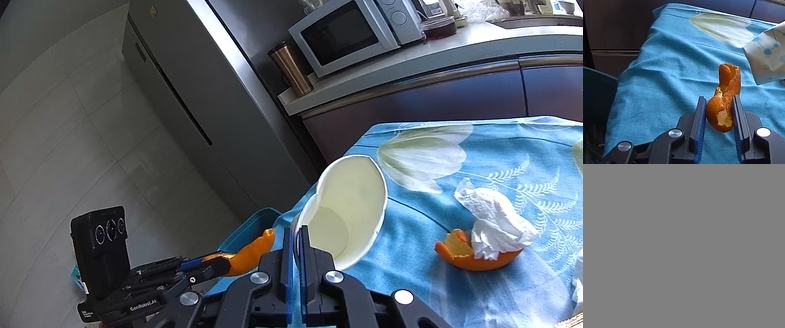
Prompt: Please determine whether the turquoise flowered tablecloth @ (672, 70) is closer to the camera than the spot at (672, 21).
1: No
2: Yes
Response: 2

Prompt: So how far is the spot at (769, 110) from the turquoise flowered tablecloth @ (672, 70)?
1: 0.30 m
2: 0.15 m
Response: 2

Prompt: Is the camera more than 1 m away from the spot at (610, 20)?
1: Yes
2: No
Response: 2

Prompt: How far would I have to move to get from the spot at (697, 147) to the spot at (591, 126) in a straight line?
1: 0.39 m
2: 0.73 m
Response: 1

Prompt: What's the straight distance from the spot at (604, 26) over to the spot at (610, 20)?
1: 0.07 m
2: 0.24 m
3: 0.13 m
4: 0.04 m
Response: 4

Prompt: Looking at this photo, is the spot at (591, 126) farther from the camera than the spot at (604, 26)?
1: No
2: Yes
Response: 1

